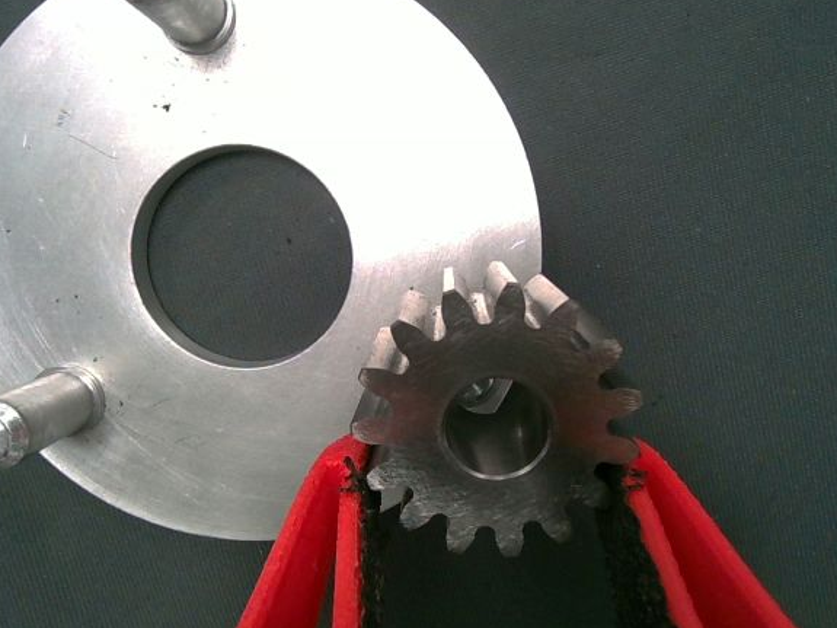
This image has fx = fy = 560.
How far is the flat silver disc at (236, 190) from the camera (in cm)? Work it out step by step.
Physical size ~ 11.4 cm
Edge pixels: (63, 364), (419, 8)
Apparent size = sqrt((419 - 63)**2 + (364 - 8)**2) = 503 px
Depth = focal length * physical size / apparent size = 560 * 11.4 / 503 = 12.7 cm
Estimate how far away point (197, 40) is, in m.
0.12
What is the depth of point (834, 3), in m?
0.13
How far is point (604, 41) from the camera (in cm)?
12.9
